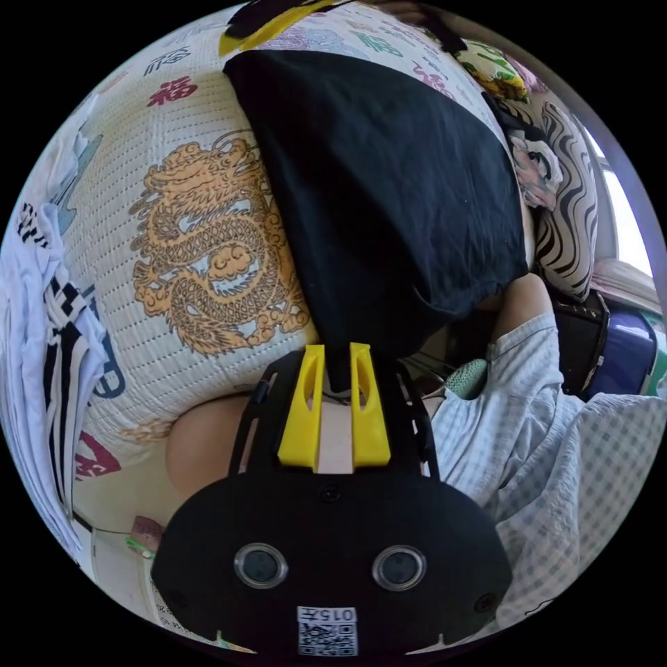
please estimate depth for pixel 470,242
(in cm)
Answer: It's 21.0 centimeters away.
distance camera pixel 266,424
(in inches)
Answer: Its depth is about 2.8 inches.
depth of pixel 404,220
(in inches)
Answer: 5.5 inches.
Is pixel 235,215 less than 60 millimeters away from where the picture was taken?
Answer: Nope.
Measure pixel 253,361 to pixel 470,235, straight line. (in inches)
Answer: My estimate is 11.8 inches.
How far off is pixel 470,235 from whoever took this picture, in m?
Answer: Depth: 0.207 meters.
